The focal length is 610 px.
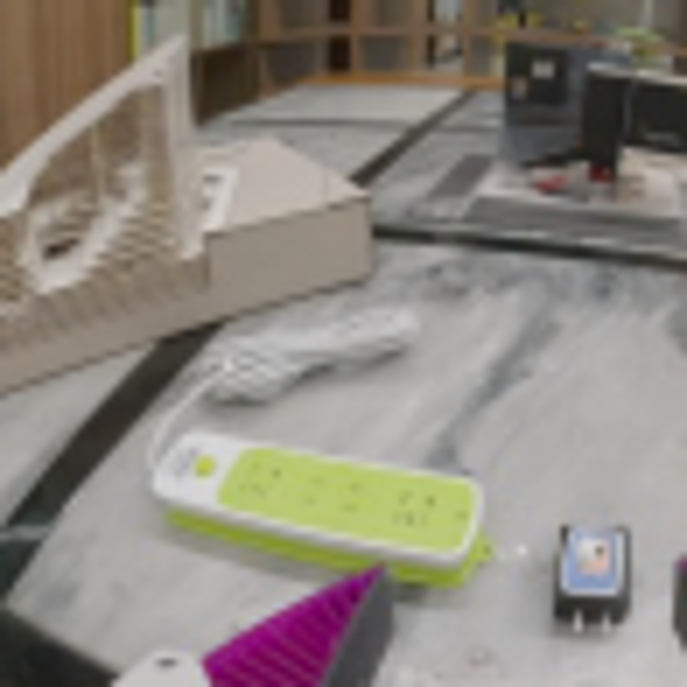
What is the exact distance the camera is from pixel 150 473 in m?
0.404

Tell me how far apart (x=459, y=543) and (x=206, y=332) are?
13.44 inches

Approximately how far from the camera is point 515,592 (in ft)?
0.977

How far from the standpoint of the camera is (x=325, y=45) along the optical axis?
11.881 ft

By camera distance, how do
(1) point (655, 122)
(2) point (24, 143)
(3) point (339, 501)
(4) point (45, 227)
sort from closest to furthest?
(3) point (339, 501), (4) point (45, 227), (1) point (655, 122), (2) point (24, 143)

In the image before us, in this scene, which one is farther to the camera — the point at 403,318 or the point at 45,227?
the point at 45,227

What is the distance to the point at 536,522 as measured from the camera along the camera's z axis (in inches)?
13.29

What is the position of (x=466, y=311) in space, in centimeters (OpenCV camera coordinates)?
(11.1, -2.9, 55.4)

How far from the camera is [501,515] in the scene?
34.7 cm

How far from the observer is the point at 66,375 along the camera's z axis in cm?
52.2

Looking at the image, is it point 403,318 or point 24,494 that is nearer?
point 24,494

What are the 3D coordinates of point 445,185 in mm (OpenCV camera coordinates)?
(141, -230, 866)

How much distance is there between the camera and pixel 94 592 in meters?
0.321

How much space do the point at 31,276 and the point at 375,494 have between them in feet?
1.164

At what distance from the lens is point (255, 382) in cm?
45.4

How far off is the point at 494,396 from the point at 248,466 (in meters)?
0.192

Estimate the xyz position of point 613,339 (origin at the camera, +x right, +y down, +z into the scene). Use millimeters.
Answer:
(231, -3, 495)

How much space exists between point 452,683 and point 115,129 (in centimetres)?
54.1

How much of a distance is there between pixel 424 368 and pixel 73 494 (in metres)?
0.289

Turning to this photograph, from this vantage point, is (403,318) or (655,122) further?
(655,122)

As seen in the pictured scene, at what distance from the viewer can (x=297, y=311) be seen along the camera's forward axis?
58.3 centimetres

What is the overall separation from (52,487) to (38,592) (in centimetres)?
9.4

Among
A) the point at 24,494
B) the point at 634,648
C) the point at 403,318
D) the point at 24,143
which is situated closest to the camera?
the point at 634,648
